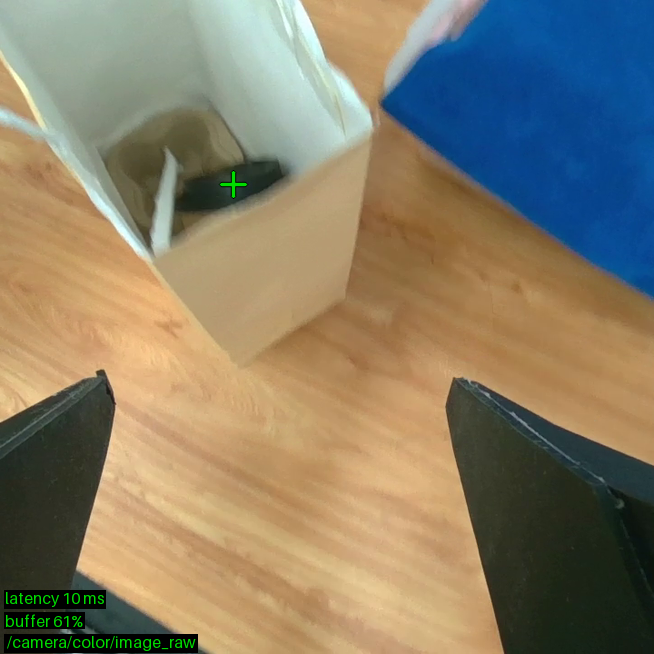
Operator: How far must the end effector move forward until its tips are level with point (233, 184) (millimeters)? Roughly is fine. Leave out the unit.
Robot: 240
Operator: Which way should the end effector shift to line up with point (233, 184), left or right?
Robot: left
